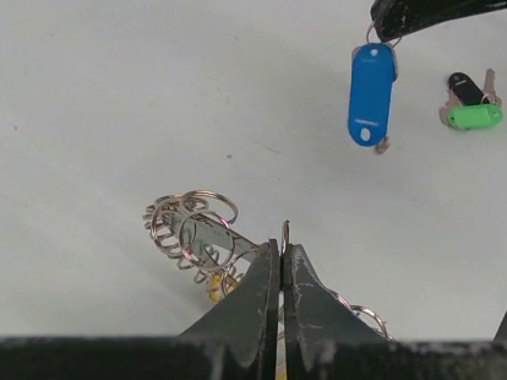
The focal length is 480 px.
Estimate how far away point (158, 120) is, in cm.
41.1
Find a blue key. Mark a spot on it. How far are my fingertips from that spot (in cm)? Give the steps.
Where the fingertips would meet: at (281, 255), depth: about 14.9 cm
Blue key: at (374, 66), depth: about 22.4 cm
Forward = object depth - fingertip depth = 22.4 - 14.9 = 7.5 cm
Right of the fingertips: about 4.3 cm
Down from the fingertips: about -8.0 cm
Straight-line distance = sqrt(forward^2 + right^2 + down^2) = sqrt(7.5^2 + 4.3^2 + (-8.0)^2) = 11.8 cm
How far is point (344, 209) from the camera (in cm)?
38.2
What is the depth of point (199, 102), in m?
0.423
